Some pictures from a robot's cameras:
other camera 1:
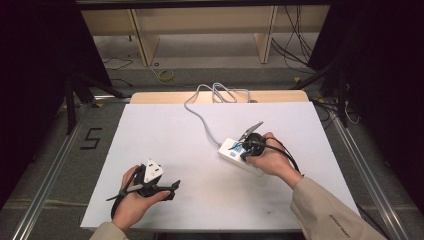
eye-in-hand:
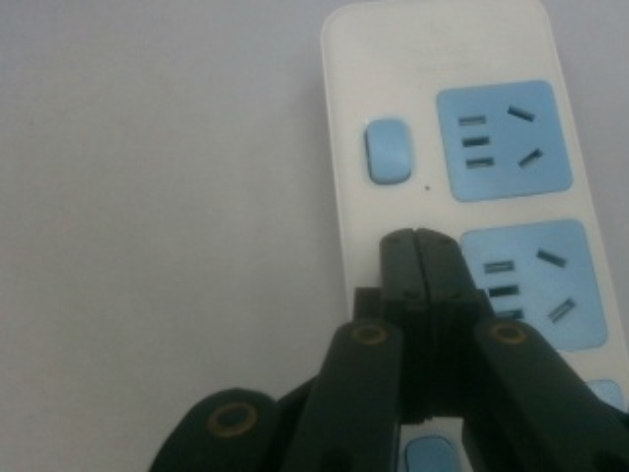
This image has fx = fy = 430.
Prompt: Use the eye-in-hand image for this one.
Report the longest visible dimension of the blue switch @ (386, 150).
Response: 0.019 m

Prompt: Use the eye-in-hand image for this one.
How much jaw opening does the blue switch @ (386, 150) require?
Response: 0.013 m

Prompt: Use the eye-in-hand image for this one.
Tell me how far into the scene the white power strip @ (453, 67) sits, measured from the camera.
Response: 0.127 m

